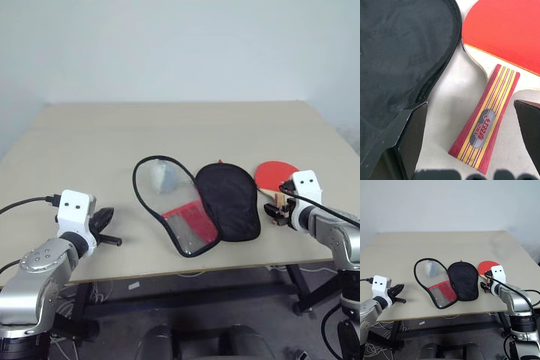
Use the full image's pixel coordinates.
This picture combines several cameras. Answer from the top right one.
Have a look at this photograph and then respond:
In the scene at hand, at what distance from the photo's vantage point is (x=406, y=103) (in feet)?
0.50

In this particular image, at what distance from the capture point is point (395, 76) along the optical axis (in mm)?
164

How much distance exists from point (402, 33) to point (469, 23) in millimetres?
85

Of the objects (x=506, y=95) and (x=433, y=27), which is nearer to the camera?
(x=506, y=95)

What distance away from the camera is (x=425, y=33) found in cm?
18.8

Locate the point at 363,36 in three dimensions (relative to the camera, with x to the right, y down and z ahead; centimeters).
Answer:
(-10.9, -6.8, 18.7)

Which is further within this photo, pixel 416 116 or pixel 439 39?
pixel 439 39

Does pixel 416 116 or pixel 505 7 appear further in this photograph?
pixel 505 7

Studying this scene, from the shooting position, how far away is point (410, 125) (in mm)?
71

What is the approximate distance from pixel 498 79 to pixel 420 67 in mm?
86

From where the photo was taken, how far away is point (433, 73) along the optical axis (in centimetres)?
16.3

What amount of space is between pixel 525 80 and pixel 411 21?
0.16 meters

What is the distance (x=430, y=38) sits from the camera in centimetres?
18.5

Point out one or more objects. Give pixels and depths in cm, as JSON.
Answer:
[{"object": "striped handle", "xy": [486, 120], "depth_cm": 11.9}]

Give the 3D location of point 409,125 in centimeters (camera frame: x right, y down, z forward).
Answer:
(-1.9, 1.6, 6.9)

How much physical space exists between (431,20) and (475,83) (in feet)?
0.34

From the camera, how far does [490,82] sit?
0.14 metres

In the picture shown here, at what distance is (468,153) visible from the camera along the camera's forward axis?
110 mm
